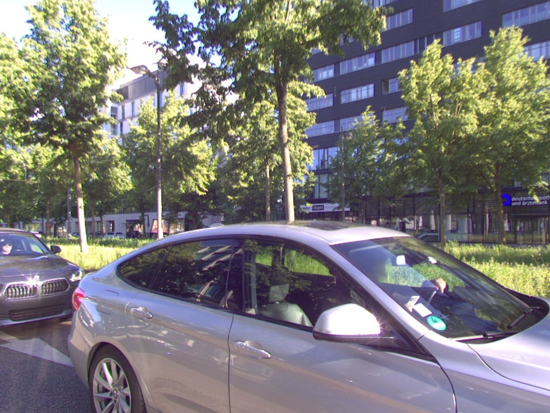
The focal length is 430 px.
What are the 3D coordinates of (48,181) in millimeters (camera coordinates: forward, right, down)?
(41859, -22596, -2449)

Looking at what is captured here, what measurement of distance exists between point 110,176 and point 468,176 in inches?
1123

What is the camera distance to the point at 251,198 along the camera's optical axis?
4069cm

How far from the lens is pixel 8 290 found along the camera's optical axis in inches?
216

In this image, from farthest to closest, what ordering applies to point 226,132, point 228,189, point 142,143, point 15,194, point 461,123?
point 15,194 > point 228,189 > point 142,143 > point 461,123 > point 226,132

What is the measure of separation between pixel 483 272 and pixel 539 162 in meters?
26.2

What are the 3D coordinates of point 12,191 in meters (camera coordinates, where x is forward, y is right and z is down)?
(49.68, -31.20, -1.78)

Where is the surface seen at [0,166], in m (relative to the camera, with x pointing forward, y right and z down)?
(21.68, -14.22, -2.01)

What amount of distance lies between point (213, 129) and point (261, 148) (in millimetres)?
14903

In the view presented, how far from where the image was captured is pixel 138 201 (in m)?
51.0

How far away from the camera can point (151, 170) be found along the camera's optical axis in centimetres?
3229

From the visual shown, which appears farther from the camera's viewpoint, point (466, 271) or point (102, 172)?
point (102, 172)

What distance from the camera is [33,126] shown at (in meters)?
16.1

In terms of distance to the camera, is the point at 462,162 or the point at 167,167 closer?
the point at 462,162

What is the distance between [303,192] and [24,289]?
111 ft

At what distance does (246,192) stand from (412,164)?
19.9 meters

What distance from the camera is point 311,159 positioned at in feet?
91.6

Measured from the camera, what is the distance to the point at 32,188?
149 feet

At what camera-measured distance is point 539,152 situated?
25.2m

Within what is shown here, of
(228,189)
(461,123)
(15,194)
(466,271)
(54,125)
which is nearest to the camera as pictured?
(466,271)

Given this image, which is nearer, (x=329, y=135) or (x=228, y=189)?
(x=228, y=189)

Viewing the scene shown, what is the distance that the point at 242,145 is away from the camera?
83.9 feet

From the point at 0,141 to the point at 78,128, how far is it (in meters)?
12.9
